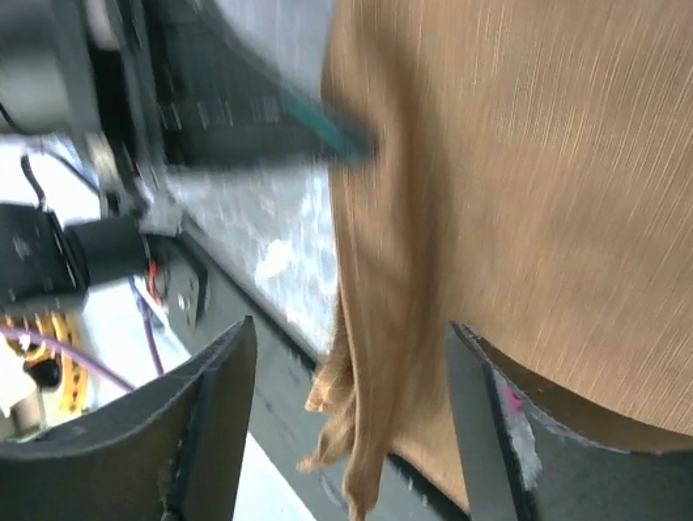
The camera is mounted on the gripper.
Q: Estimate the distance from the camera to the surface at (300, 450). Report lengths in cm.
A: 37.1
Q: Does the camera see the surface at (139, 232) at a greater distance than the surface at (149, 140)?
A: yes
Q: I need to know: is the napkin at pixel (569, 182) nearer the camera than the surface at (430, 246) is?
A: yes
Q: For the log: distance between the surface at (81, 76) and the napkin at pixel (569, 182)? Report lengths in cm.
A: 17.3
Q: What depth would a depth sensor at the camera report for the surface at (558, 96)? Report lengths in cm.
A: 17.9
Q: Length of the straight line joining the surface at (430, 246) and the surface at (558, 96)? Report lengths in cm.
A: 8.1
